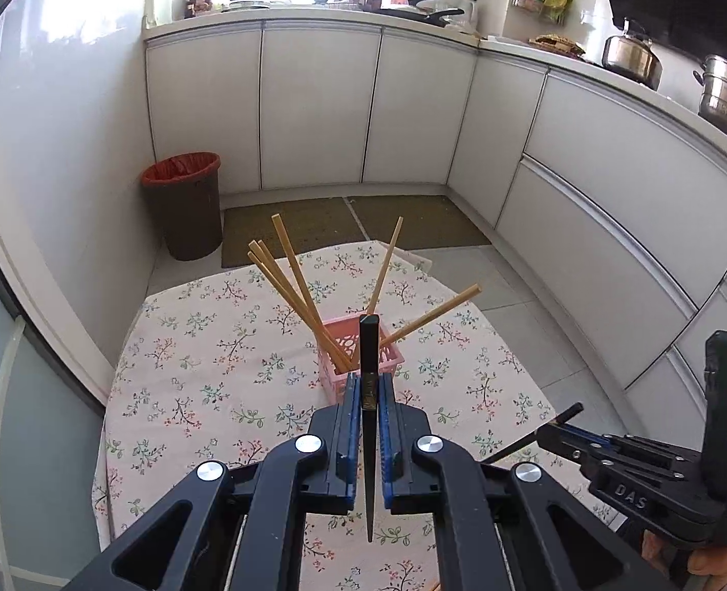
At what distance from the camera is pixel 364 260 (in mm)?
572

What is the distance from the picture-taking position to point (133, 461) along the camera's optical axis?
27.2cm

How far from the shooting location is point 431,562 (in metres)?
0.242

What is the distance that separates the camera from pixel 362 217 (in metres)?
1.212

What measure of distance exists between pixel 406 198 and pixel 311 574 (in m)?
1.362

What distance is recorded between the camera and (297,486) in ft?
0.207

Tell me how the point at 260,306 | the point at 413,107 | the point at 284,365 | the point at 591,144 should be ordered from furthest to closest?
the point at 413,107
the point at 591,144
the point at 260,306
the point at 284,365

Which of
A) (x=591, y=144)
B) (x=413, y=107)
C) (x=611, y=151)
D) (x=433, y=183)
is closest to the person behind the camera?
(x=611, y=151)

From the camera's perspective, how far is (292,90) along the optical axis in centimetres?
89.3

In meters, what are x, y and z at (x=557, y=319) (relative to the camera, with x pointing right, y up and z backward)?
(0.636, -0.074, -0.898)

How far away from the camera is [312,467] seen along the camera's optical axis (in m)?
0.072

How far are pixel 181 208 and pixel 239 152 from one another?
0.338 meters

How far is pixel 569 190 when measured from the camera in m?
0.737

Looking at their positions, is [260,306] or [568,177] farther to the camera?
[568,177]

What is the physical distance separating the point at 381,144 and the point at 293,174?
1.194 ft

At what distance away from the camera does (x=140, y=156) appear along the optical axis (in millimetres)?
748

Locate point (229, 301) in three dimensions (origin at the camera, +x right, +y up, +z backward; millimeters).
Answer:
(-214, -8, -475)

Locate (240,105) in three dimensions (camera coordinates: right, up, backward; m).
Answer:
(-0.418, 0.645, -0.875)

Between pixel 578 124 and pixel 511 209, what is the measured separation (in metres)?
0.417

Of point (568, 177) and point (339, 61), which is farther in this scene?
point (339, 61)

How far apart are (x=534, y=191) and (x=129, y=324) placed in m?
1.261

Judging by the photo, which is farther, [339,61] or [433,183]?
[433,183]

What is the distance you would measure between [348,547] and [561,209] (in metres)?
0.960
